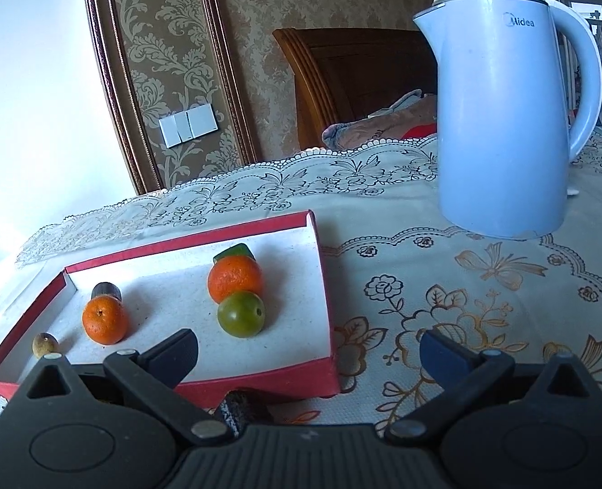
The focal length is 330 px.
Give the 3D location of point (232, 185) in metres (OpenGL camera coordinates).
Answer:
(-0.116, 0.101, -0.561)

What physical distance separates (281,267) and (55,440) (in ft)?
0.876

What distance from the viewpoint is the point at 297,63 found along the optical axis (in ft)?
3.533

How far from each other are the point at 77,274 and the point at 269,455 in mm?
404

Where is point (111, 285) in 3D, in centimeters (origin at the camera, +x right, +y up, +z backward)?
(-18.7, -4.0, -29.7)

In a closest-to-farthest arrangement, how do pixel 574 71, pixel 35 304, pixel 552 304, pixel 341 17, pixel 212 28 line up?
pixel 552 304
pixel 35 304
pixel 212 28
pixel 341 17
pixel 574 71

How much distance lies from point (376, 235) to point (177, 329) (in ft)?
0.665

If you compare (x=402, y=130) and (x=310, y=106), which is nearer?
(x=402, y=130)

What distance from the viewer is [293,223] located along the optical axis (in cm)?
32.9

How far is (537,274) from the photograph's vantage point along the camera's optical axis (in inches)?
8.66

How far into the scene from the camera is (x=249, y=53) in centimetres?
104.1

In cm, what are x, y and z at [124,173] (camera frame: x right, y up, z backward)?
(-49.9, 20.2, -85.4)

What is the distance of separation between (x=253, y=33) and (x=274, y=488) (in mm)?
1270

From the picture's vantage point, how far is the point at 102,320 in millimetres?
242

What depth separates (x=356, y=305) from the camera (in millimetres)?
246

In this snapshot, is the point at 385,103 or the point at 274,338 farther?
the point at 385,103

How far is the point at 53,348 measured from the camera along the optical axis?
242 millimetres

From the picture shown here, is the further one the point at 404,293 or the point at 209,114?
the point at 209,114

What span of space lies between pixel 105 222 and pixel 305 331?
529 mm

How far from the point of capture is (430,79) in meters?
1.600

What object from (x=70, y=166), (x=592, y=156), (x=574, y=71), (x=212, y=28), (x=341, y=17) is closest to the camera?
(x=592, y=156)

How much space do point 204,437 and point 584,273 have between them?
0.289 meters

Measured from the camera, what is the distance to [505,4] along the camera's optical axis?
185mm
